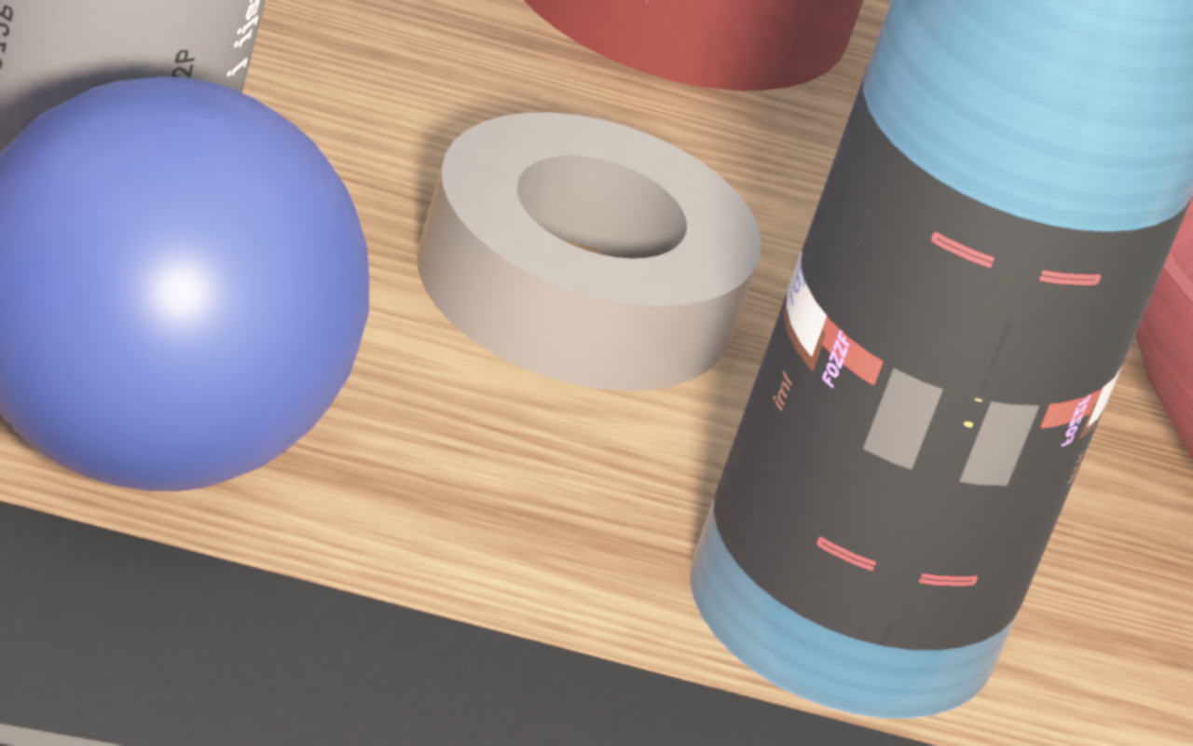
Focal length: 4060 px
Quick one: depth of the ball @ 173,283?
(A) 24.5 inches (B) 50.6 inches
A
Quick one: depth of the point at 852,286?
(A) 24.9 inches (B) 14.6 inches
A
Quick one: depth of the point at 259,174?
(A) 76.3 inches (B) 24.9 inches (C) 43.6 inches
B
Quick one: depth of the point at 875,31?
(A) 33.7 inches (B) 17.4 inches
A
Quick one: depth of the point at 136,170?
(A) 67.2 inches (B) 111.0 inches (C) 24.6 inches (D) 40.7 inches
C
